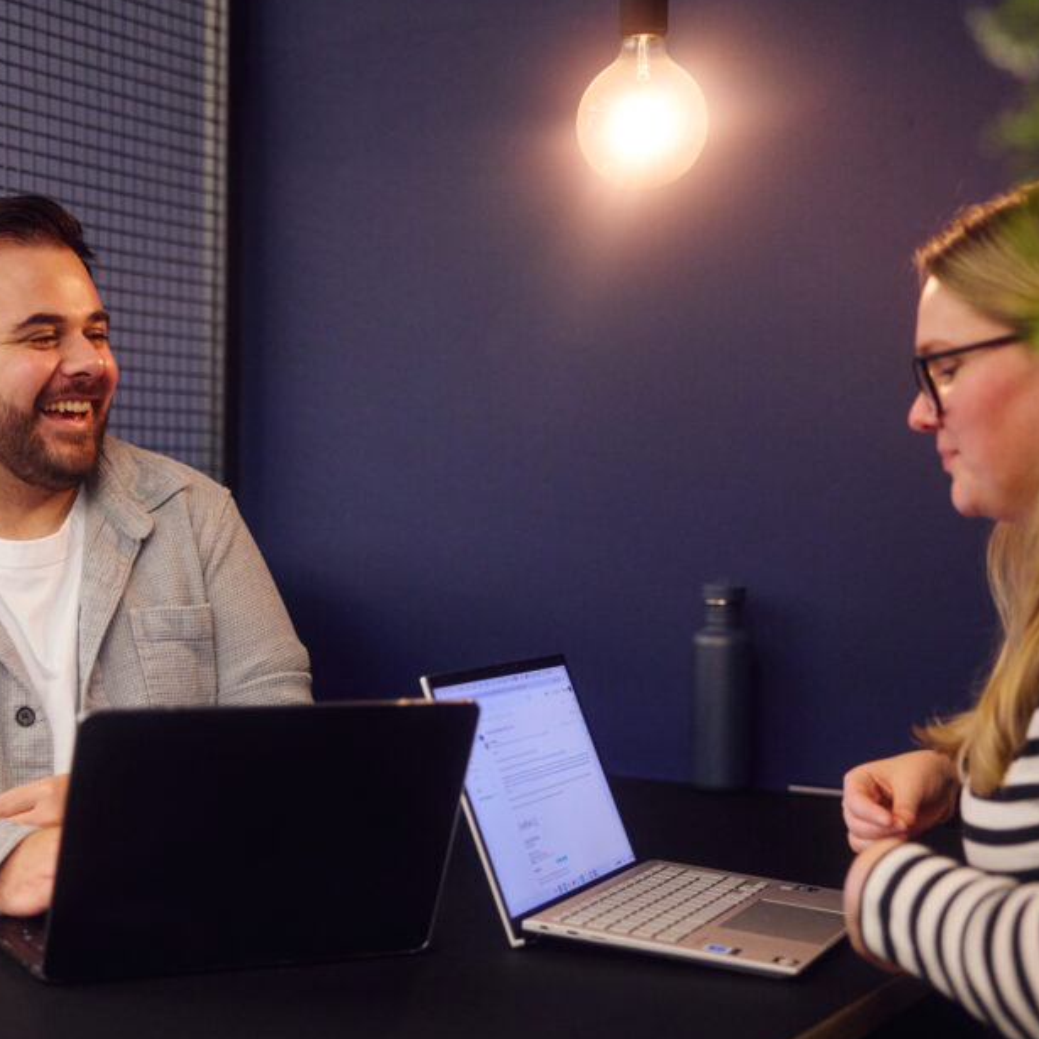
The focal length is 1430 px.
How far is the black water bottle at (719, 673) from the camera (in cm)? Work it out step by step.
Opposite edges: (722, 582), (721, 791)
Real span ≈ 31.5 cm
Span in the image = √((722 − 721)² + (791 − 582)²) = 209 px
Depth = focal length × real span ÷ span in the image = 1430 × 31.5 ÷ 209 = 215.5 cm
